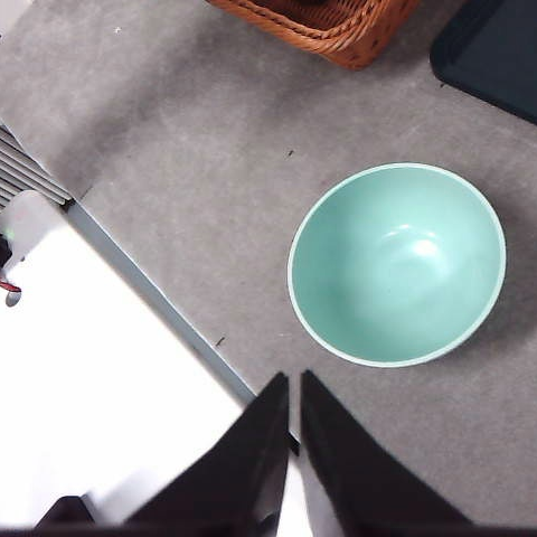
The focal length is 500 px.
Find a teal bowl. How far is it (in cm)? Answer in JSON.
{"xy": [396, 262], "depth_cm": 33.5}
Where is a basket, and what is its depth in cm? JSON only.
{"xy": [348, 33], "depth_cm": 33.9}
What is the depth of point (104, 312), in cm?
41.8
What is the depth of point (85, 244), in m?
0.46
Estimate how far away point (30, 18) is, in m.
0.64
